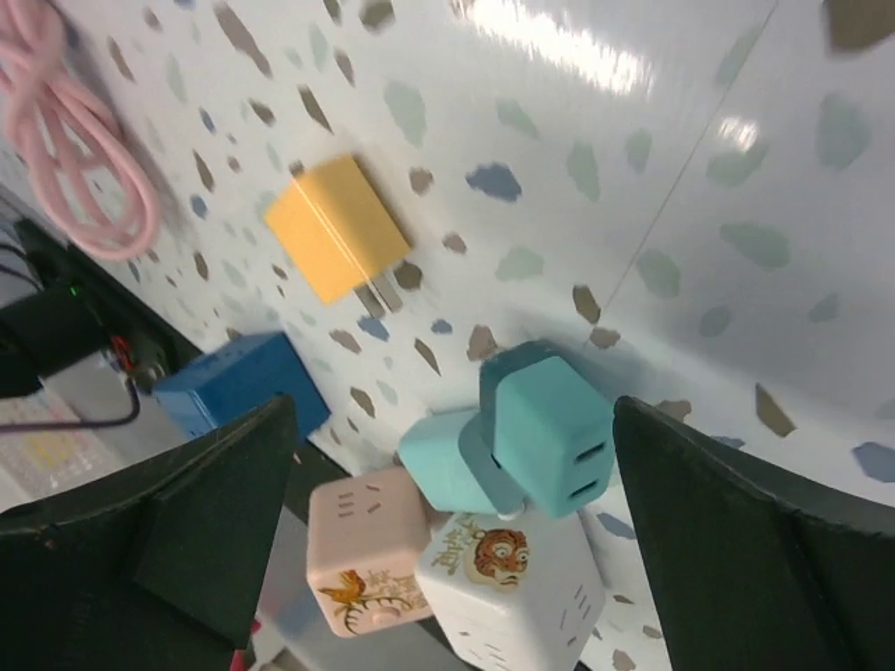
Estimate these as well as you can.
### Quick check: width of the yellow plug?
1.6 inches.

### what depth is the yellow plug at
7.4 inches.

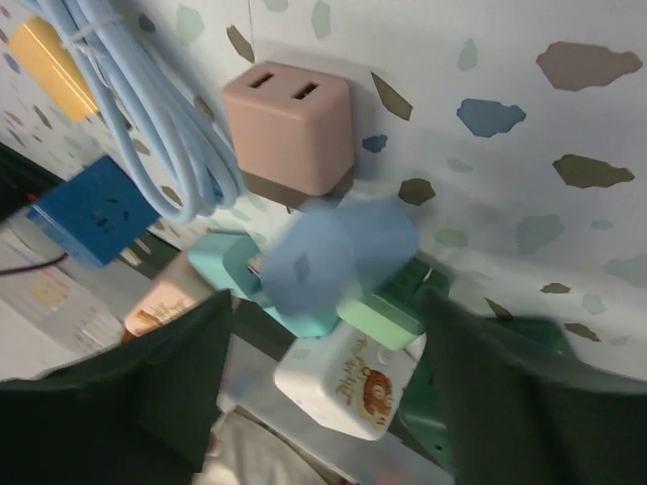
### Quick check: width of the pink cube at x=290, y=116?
1.6 inches.

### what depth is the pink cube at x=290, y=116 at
4.7 inches.

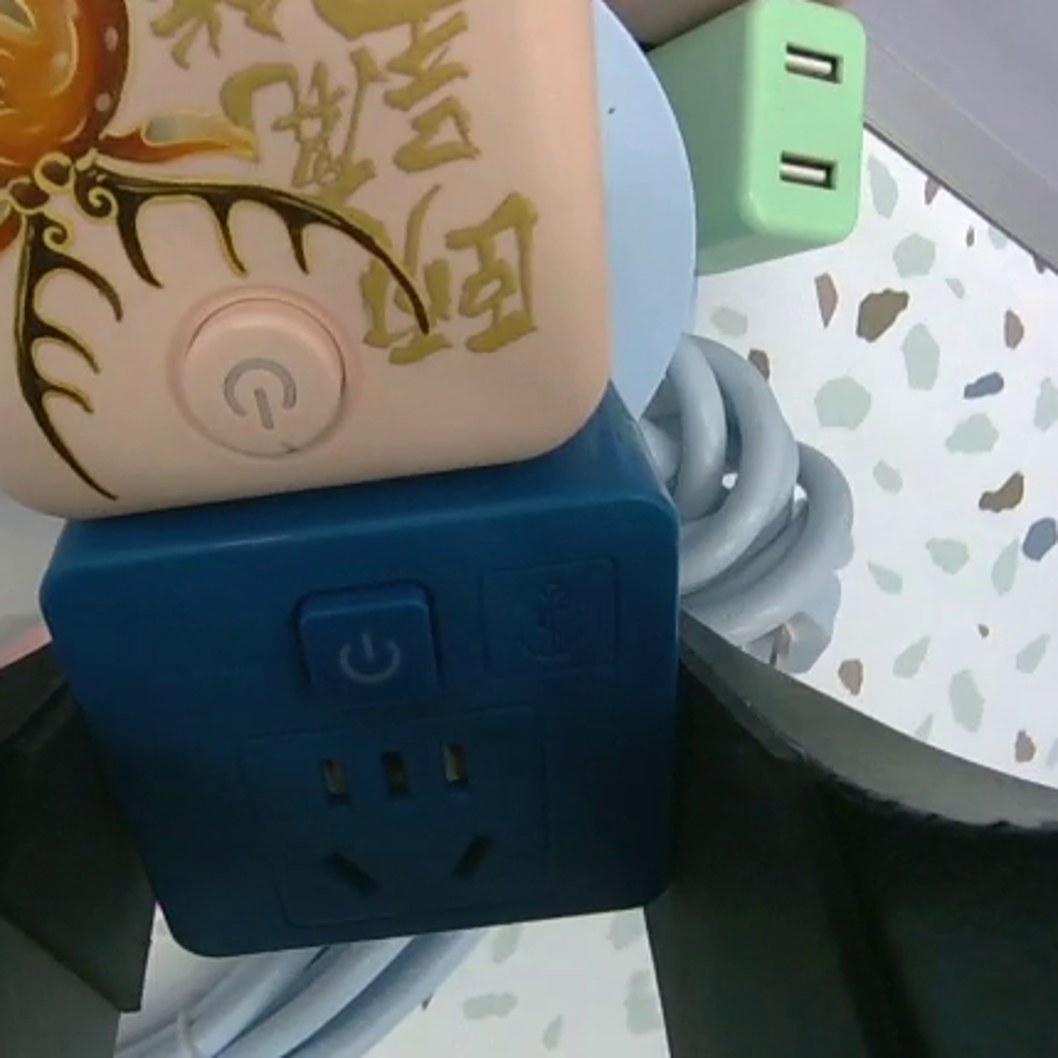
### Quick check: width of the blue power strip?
2.2 inches.

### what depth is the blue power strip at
3.6 inches.

